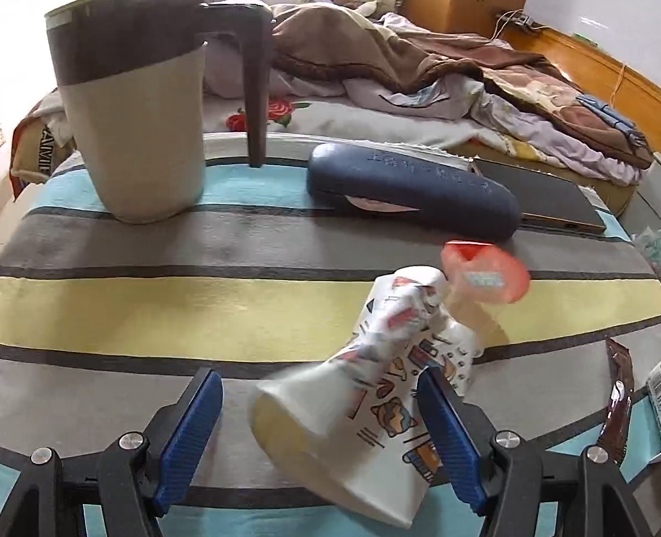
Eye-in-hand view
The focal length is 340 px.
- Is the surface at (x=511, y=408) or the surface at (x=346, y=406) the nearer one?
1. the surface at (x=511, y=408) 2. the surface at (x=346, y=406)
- 2.
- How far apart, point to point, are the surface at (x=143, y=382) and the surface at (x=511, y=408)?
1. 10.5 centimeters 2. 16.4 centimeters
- 2.
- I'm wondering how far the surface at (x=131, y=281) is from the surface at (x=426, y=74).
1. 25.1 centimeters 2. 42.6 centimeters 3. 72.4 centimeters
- 3.
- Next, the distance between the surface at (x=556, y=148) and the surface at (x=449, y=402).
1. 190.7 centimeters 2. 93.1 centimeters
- 2.
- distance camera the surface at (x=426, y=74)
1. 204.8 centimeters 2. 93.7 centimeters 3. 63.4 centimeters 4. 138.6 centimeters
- 3.
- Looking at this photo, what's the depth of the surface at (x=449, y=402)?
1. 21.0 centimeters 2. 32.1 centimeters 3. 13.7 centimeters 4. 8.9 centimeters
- 4.
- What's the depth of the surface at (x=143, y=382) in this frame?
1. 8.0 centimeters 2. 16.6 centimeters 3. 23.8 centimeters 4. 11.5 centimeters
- 4.
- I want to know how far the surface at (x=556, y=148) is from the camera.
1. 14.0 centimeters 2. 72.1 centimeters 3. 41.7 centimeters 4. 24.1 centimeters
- 2.
